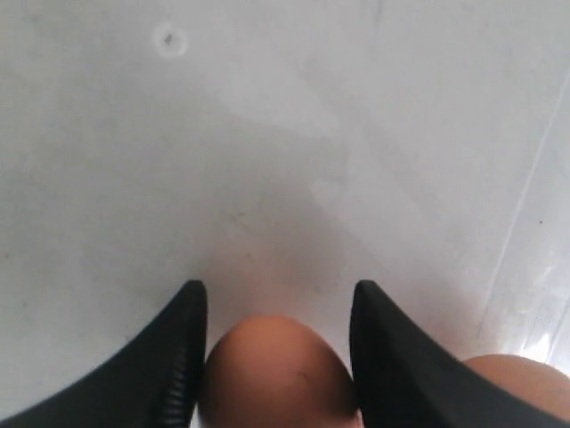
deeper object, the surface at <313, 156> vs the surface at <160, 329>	surface at <313, 156>
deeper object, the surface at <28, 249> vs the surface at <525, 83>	surface at <525, 83>
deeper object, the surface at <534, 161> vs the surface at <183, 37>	surface at <534, 161>
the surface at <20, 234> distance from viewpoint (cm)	11
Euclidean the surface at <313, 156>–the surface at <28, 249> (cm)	8
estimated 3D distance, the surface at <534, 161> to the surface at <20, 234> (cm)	15
